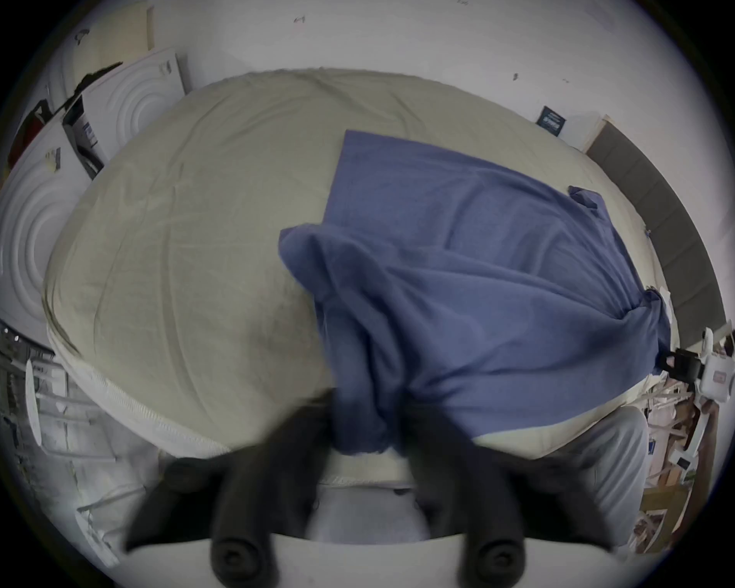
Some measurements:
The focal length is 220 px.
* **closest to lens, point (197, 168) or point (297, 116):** point (197, 168)
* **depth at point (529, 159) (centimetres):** 21.5
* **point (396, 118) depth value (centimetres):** 20.0
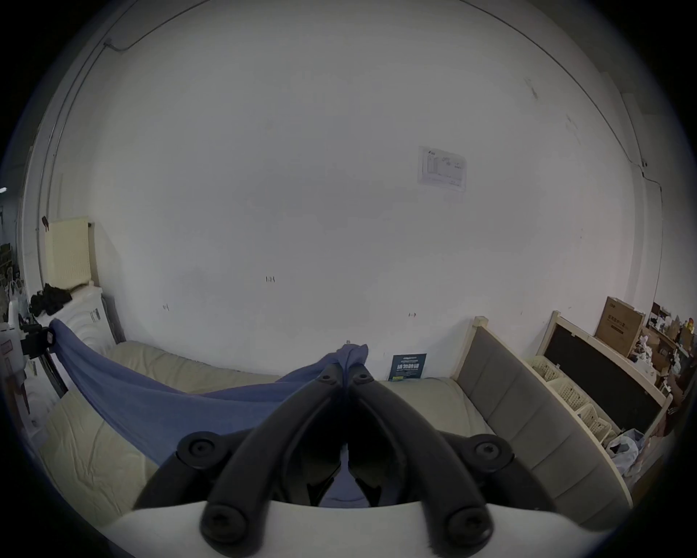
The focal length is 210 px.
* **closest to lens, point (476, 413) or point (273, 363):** point (476, 413)
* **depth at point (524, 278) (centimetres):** 85.2
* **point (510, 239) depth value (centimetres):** 79.1
